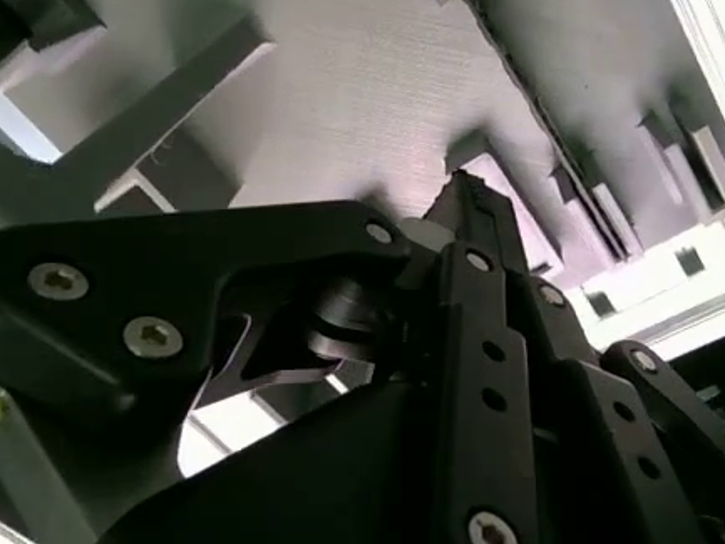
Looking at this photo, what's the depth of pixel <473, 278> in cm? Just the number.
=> 11.5
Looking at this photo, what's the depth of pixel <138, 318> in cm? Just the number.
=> 8.0
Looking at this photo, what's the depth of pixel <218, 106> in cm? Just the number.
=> 23.7
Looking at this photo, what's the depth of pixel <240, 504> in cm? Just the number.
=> 6.7
